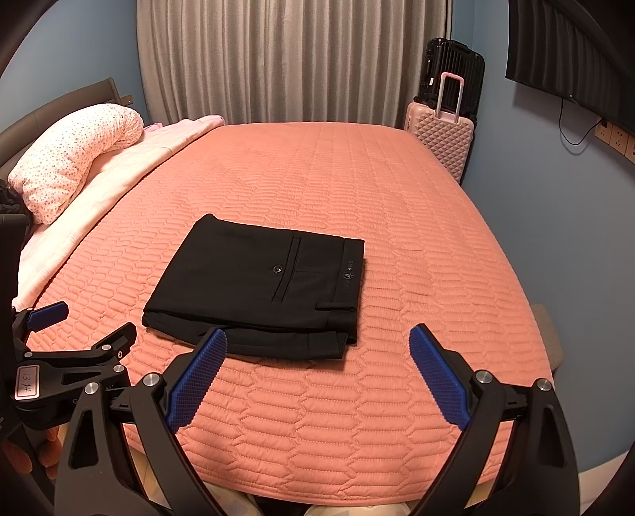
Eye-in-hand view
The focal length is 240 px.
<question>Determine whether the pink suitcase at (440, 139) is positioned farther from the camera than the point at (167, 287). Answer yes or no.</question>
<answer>yes</answer>
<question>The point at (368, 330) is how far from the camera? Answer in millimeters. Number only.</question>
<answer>324</answer>
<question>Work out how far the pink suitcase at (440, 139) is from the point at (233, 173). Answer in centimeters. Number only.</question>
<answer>119.1</answer>
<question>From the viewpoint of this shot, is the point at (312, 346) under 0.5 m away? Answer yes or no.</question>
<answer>yes</answer>
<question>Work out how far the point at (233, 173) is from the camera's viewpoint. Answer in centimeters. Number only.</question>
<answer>65.4</answer>
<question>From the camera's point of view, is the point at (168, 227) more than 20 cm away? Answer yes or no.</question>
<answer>yes</answer>
